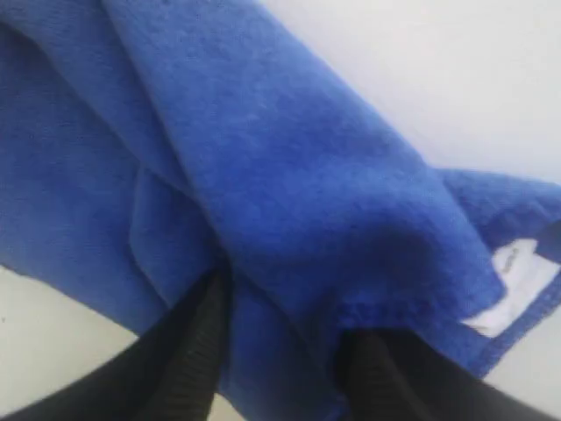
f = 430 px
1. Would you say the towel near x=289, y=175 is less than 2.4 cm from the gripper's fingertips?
Nope.
